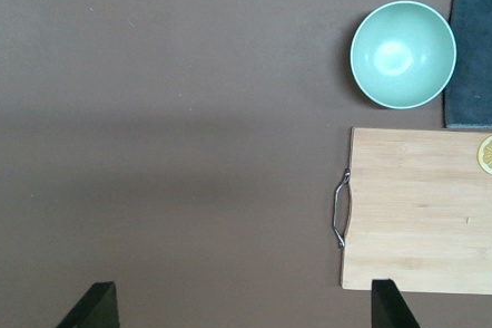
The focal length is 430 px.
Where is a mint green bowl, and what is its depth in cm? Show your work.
Position in the image: (403, 49)
Edge pixels: (403, 1), (403, 108)
Size in pixels = 108 − 1 = 107 px
Actual size ≈ 13.5 cm
Distance = focal length × actual size / size in pixels = 430 × 13.5 / 107 = 54.3 cm
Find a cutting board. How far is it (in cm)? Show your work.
Position in the image: (431, 218)
Edge pixels: (458, 293), (464, 132)
Size in pixels = √((464 − 458)² + (293 − 132)²) = 161 px
Actual size ≈ 23.6 cm
Distance = focal length × actual size / size in pixels = 430 × 23.6 / 161 = 63.0 cm
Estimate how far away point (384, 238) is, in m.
0.614
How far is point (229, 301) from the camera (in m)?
0.635
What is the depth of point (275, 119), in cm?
59.9
